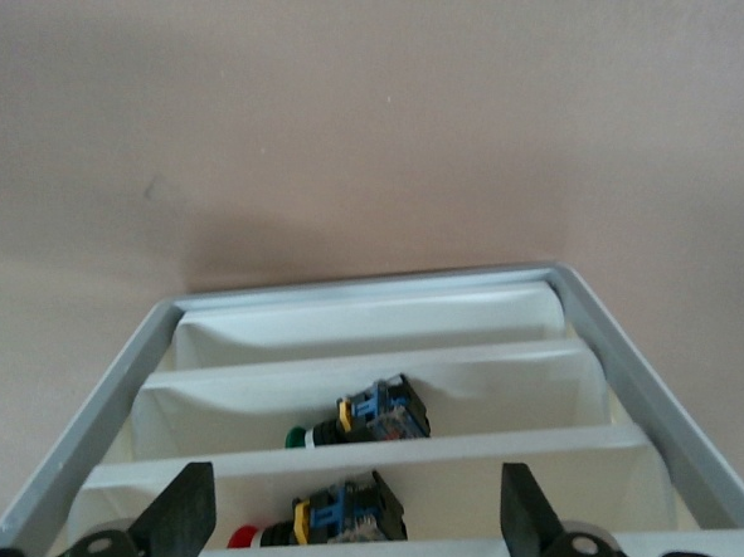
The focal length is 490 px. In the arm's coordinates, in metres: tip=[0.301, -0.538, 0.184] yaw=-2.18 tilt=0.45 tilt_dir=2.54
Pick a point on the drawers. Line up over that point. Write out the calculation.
Drawers: pixel (360, 379)
Where the gripper would land: (370, 252)
Offset right in the image ≈ -0.005 m
Offset up in the image ≈ -0.036 m
Image right, in the arm's axes = (cos(yaw), sin(yaw)) = (cos(-2.18), sin(-2.18)) = (-0.572, -0.820)
Image up, in the arm's axes = (-sin(yaw), cos(yaw)) = (0.820, -0.572)
Move = offset right × image right + offset up × image up = -0.005 × (-0.572, -0.820) + (-0.036) × (0.820, -0.572) = (-0.027, 0.025) m
Target = tip + move = (0.301, -0.538) + (-0.027, 0.025) = (0.274, -0.513) m
Distance to move = √((-0.027)² + 0.025²) = 0.037 m
Lined up to begin with (within 0.02 m)? 0.037 ≥ 0.02, so no
